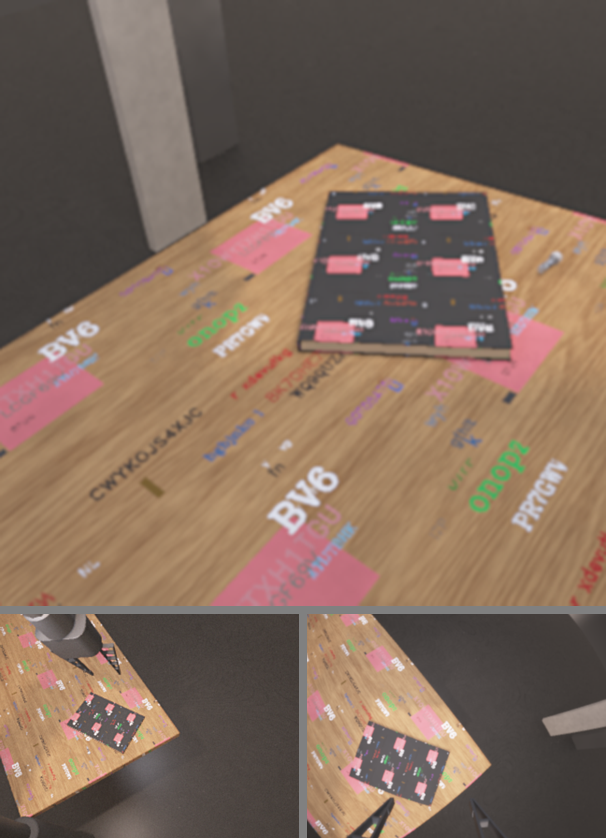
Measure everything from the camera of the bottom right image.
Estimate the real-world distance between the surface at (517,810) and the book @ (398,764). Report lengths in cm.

about 139.8 centimetres

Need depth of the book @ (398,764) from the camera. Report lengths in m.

about 0.360 metres

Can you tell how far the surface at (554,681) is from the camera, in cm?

about 175.2 centimetres

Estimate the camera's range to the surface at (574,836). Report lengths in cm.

about 156.2 centimetres

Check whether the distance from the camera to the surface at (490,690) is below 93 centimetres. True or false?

false

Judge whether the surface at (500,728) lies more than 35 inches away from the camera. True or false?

true

